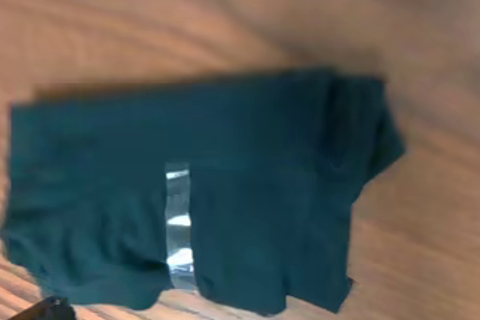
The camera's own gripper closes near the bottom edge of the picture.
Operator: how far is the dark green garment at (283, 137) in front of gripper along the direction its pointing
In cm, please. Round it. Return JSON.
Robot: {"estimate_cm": 18}
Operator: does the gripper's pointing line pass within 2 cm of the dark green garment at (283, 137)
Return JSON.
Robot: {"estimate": false}
